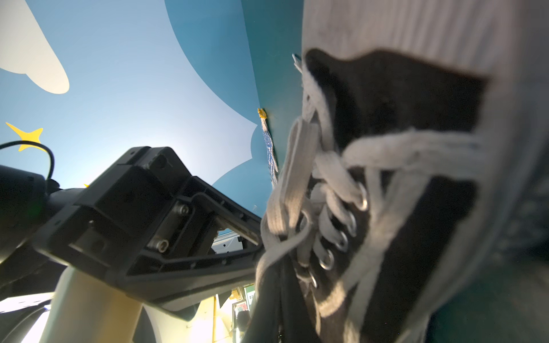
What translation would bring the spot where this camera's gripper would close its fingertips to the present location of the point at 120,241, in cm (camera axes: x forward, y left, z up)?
(1.5, 8.7, 0.6)

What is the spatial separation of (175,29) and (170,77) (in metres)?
0.125

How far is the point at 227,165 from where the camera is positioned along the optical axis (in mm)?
767

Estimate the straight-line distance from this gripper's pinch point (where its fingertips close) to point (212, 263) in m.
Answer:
0.038

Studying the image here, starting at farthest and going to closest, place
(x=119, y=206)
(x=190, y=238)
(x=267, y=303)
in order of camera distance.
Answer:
(x=190, y=238) > (x=119, y=206) > (x=267, y=303)

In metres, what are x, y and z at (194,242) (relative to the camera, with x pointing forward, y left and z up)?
(0.130, 0.055, -0.054)

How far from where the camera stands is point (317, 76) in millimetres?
82

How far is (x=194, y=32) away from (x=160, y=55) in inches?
4.63

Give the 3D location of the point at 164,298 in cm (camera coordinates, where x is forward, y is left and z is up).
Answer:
(10.7, 6.2, -7.3)

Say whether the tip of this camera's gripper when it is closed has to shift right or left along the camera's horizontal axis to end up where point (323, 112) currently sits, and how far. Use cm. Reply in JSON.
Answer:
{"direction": "right", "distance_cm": 2.1}

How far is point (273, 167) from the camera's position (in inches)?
23.14

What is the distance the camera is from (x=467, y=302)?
0.259ft

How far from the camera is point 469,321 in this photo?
8.0 centimetres

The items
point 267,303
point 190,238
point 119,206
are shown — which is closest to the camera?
point 267,303

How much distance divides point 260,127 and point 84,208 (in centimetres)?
63.0

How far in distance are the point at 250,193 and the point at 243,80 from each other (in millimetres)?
449

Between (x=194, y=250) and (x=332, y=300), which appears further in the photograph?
(x=194, y=250)

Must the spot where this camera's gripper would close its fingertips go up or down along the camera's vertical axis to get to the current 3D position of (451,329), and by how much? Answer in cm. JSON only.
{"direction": "down", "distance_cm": 2.5}

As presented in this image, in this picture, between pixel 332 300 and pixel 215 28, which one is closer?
pixel 332 300

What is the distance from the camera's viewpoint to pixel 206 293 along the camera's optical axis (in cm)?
10.4

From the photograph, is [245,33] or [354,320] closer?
[354,320]

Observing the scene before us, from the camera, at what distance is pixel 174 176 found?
0.133 m

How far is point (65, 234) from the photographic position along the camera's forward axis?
0.303ft

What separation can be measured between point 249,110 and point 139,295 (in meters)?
0.615

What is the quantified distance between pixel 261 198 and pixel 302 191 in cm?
81.9

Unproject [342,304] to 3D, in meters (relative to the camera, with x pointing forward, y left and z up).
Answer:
(0.076, -0.026, -0.055)

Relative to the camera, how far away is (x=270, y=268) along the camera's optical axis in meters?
0.083
